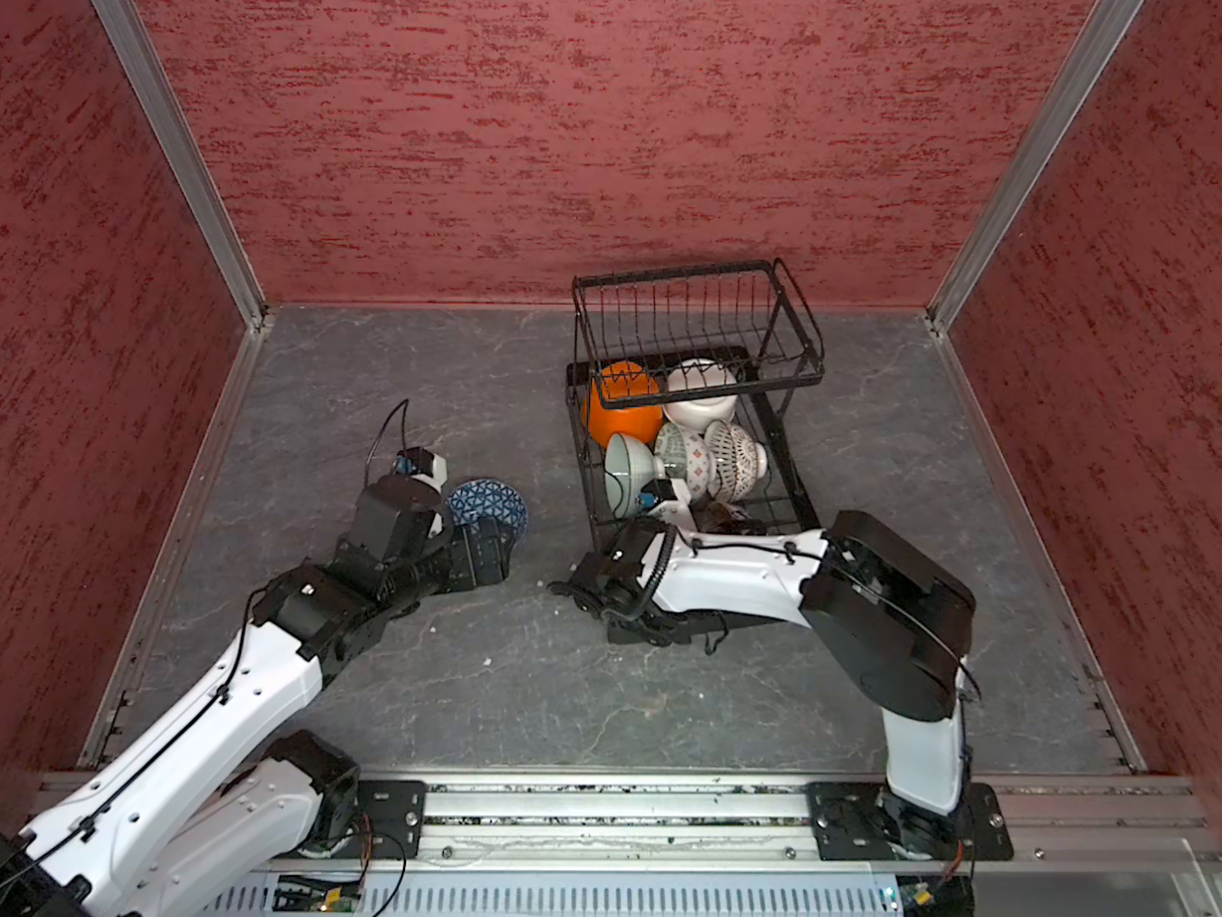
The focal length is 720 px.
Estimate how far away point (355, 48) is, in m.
0.917
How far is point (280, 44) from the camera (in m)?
0.916
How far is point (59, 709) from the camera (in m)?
0.801
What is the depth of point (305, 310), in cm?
123.8
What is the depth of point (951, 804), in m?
0.619
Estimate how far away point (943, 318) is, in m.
1.262
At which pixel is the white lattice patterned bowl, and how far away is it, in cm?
(735, 458), 92.2 cm
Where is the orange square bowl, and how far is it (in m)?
(645, 425), 1.003 m
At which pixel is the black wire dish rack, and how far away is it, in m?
(645, 342), 0.927 m
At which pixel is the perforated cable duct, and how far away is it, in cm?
(864, 896), 71.8 cm
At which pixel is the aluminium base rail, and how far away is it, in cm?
(470, 819), 76.4 cm
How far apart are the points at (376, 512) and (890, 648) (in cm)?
39.6
